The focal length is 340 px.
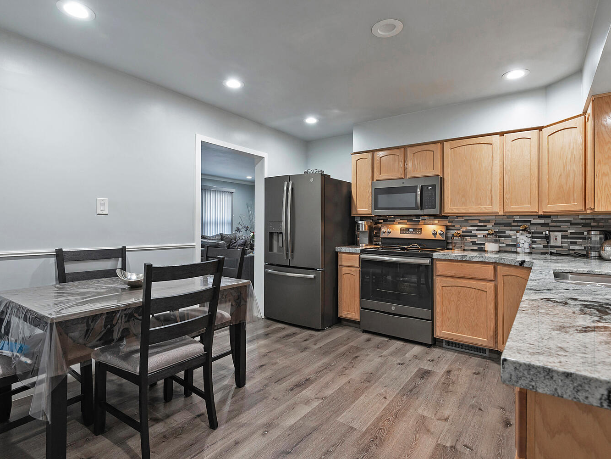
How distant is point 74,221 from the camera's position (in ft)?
8.17

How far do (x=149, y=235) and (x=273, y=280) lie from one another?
1.56 metres

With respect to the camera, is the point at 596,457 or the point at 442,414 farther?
the point at 442,414

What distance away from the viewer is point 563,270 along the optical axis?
2.24 m

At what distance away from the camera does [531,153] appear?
10.4 ft

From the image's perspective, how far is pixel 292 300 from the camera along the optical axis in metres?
3.86

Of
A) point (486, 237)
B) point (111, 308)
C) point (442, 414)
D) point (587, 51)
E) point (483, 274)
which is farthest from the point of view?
point (486, 237)

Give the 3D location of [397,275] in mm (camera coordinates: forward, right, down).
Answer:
(3452, 913, 457)

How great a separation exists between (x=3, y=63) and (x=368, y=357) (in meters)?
3.46

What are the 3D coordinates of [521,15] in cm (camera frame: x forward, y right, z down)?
(209, 129, -128)

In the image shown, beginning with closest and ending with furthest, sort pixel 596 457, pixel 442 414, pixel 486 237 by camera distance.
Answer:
pixel 596 457
pixel 442 414
pixel 486 237

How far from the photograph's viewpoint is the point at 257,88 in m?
3.14

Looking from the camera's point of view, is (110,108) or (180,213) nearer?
(110,108)

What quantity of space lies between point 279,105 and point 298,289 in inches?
78.6

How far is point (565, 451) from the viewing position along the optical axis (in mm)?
576

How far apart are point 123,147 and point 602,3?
3.30m

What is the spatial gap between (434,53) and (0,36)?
296 centimetres

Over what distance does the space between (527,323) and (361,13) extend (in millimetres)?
1967

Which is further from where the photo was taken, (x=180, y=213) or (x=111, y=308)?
(x=180, y=213)

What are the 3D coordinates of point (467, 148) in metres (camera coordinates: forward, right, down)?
(3.48, 1.62, -0.81)

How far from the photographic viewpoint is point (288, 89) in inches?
124

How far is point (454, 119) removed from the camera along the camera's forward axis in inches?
141

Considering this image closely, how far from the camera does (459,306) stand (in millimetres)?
3164
